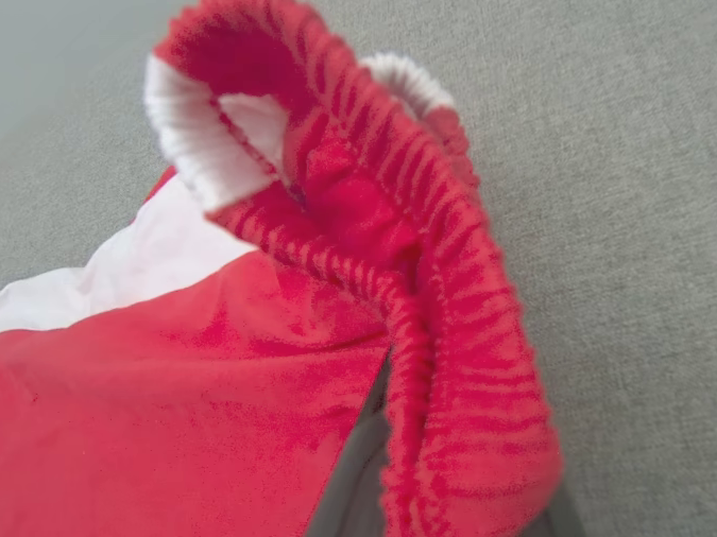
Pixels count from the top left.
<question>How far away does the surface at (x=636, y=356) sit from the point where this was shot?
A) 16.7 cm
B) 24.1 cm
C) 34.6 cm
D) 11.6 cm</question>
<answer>D) 11.6 cm</answer>
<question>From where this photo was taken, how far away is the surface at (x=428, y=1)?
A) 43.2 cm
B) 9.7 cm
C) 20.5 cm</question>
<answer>C) 20.5 cm</answer>
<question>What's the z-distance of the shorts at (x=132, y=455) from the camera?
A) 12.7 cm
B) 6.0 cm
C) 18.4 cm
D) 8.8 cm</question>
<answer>C) 18.4 cm</answer>
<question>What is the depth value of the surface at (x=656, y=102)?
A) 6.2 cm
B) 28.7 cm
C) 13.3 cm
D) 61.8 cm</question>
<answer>C) 13.3 cm</answer>
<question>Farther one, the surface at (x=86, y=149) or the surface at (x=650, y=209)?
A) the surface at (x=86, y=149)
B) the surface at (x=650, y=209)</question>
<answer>A) the surface at (x=86, y=149)</answer>
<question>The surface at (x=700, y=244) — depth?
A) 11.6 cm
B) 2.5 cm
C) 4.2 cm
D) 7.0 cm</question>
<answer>A) 11.6 cm</answer>
